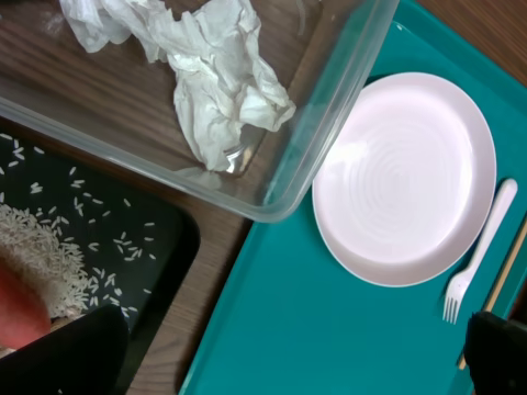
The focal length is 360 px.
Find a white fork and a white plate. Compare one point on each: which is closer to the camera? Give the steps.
White fork: pixel (461, 281), depth: about 36.3 cm
White plate: pixel (404, 181), depth: about 32.7 cm
Compare the depths: 32.7 < 36.3
Closer: white plate
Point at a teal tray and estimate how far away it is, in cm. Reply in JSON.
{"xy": [314, 333], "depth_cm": 32.8}
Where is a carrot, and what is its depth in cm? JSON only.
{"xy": [4, 306], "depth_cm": 22.5}
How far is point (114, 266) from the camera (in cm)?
25.9
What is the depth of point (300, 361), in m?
0.33
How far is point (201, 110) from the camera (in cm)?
25.3
